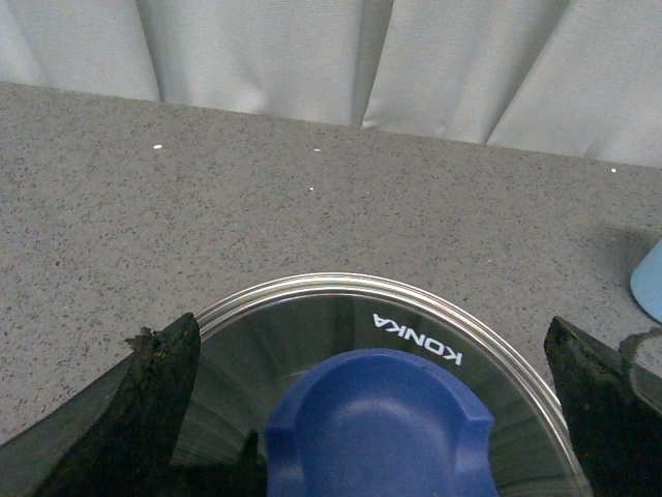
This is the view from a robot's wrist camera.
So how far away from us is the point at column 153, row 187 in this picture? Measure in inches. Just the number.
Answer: 12.6
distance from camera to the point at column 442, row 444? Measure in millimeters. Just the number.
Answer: 95
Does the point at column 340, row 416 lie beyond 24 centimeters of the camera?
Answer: No
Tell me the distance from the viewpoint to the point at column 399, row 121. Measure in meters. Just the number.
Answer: 0.386
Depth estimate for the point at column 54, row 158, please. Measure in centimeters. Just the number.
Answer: 32.8
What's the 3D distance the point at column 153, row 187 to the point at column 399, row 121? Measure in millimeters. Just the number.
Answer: 225
